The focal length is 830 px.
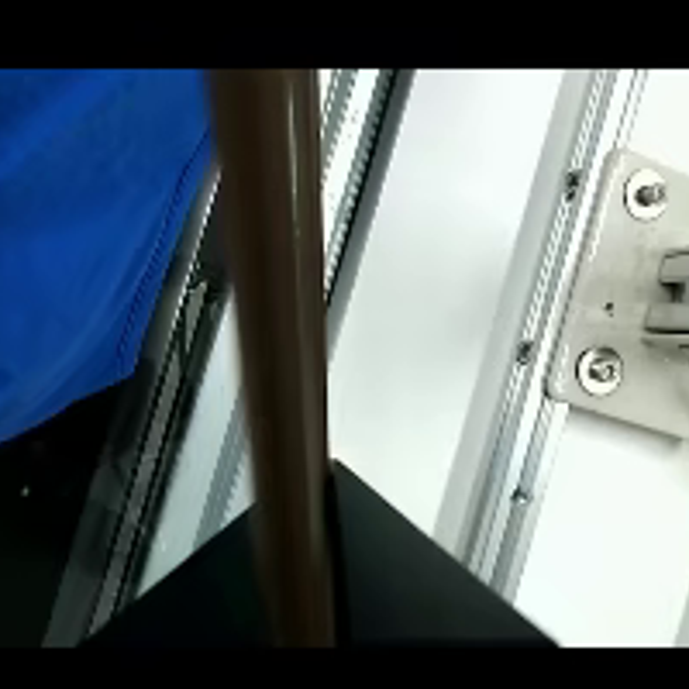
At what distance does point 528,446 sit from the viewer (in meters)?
0.312

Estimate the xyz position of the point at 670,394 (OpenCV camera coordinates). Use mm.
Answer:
(125, 19, 325)

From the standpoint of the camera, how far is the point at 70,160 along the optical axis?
258 millimetres

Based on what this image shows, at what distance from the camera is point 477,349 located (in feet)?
1.039

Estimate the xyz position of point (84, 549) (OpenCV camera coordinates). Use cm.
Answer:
(-8.8, 7.0, 27.5)

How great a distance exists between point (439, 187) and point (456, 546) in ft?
0.443

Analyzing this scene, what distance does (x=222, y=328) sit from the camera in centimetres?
28.8

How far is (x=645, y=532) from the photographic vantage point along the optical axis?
1.144 feet

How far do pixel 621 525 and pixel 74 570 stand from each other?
0.712 feet

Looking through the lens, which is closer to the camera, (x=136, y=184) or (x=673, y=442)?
(x=136, y=184)

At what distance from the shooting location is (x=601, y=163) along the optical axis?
0.321 metres

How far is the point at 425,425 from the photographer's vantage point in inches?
12.23

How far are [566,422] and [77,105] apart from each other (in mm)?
213

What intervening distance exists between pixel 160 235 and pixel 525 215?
140mm

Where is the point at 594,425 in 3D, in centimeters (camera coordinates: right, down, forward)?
(10.0, 3.2, 33.5)

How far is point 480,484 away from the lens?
1.037 feet

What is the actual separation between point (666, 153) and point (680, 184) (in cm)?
2.1

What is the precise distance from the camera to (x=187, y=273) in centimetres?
28.3

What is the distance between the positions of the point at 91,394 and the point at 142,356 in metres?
0.021
